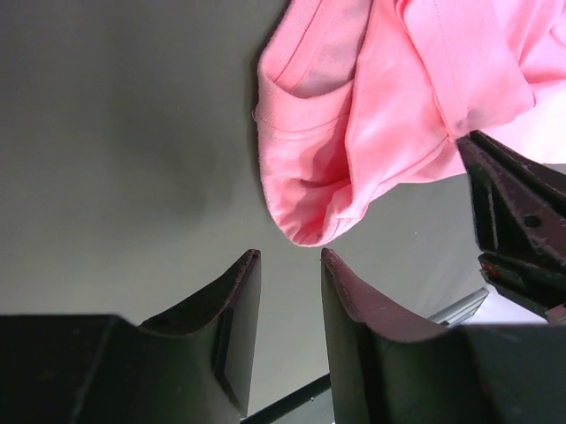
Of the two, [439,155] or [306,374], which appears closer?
[439,155]

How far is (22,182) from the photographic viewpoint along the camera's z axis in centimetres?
10.4

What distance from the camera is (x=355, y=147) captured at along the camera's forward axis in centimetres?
16.4

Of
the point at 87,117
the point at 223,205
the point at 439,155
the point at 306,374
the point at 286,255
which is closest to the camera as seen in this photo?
the point at 87,117

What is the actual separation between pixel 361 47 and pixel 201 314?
13.7 centimetres

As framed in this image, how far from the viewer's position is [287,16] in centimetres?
12.6

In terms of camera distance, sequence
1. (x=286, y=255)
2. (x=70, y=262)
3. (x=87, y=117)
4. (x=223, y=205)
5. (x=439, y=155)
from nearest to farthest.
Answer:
(x=87, y=117), (x=70, y=262), (x=223, y=205), (x=286, y=255), (x=439, y=155)

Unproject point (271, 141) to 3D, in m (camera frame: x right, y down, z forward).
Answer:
(-0.007, -0.030, 0.145)

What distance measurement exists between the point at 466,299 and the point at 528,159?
0.56 m

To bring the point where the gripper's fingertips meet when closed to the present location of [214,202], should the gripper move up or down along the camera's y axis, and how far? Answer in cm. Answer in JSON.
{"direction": "up", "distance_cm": 2.4}

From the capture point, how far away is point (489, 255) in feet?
0.74

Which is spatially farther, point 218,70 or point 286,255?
point 286,255

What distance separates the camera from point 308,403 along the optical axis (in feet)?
1.34

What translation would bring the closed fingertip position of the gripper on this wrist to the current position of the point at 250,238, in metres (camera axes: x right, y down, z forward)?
(-0.021, -0.005, 0.035)

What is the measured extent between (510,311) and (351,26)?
2.785 feet

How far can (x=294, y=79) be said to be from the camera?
0.462ft

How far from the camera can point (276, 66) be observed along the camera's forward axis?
0.13m

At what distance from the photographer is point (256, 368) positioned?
0.28 m

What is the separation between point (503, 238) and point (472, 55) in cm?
11.4

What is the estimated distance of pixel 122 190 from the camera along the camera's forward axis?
0.13 meters

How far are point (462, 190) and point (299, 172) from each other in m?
0.24

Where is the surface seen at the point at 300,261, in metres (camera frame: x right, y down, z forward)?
(0.008, 0.032, 0.227)

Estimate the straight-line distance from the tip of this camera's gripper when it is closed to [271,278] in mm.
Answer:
73

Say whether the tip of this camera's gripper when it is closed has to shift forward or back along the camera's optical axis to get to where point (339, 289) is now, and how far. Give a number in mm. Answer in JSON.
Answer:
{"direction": "back", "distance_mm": 51}

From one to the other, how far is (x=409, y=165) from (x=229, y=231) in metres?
0.12

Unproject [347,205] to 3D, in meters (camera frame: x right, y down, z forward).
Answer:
(0.028, -0.003, 0.165)

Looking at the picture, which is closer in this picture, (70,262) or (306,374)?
(70,262)
